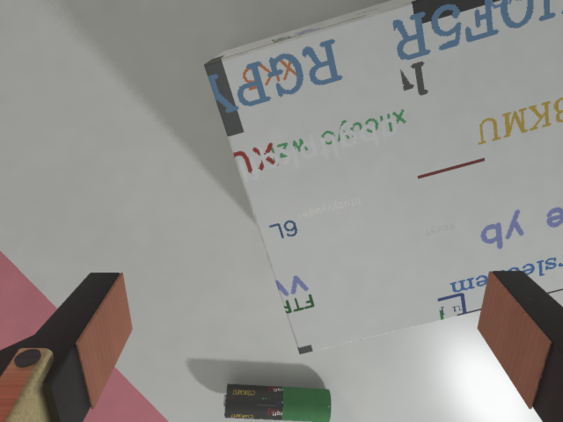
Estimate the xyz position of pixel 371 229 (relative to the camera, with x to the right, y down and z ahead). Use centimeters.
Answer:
(3.4, 0.7, 16.7)

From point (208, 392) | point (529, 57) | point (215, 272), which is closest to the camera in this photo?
point (529, 57)

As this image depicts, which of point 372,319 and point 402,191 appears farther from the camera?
point 372,319

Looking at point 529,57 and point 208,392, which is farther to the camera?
point 208,392

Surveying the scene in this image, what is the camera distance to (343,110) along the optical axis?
0.488 ft

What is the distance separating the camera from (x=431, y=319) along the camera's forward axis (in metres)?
0.184

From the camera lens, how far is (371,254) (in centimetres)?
17.1

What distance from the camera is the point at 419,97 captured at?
0.148m

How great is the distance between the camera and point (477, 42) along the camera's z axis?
14.2 centimetres

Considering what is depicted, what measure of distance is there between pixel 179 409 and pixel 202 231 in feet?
0.463

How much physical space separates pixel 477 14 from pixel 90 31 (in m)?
0.173

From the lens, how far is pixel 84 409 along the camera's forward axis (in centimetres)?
9.6

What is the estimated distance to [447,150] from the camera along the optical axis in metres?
0.156

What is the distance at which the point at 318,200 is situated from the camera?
6.34 inches

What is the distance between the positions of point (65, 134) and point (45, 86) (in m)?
0.026

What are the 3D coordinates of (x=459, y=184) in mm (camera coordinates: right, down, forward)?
(65, -10, 161)

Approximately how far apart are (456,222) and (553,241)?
0.040 m
